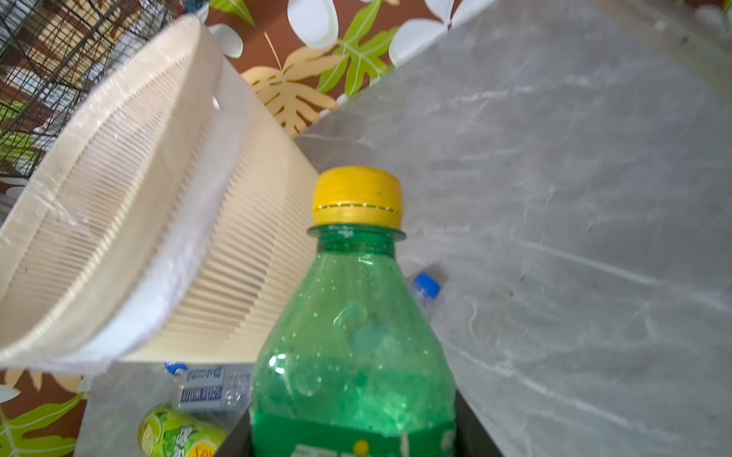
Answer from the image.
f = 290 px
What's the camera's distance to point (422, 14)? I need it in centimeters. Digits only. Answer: 54.1
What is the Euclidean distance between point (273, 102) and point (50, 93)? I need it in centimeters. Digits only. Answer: 37.4
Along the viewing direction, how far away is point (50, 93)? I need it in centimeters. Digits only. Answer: 48.5
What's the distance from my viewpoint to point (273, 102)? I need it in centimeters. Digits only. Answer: 59.8
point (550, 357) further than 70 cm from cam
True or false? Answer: false
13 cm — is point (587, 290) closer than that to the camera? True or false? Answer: false
